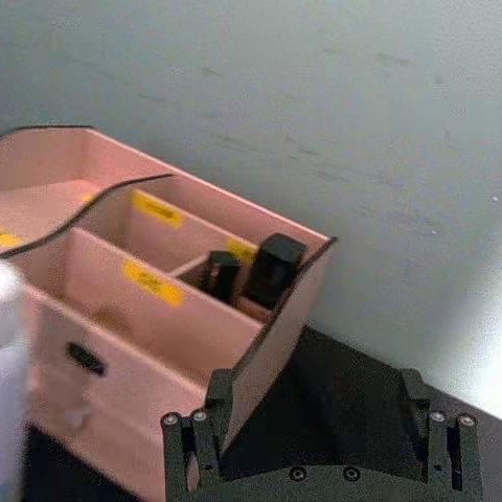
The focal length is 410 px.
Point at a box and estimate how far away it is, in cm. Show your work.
Position in the image: (103, 225)
Edges: (49, 433), (170, 166)
Apparent size = √((170 − 49)² + (433 − 166)²) = 293 px
Physical size ≈ 23.5 cm
Depth = focal length × physical size ÷ apparent size = 410 × 23.5 ÷ 293 = 32.9 cm
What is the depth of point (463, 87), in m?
0.36
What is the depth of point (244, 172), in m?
0.46
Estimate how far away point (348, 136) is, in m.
0.41
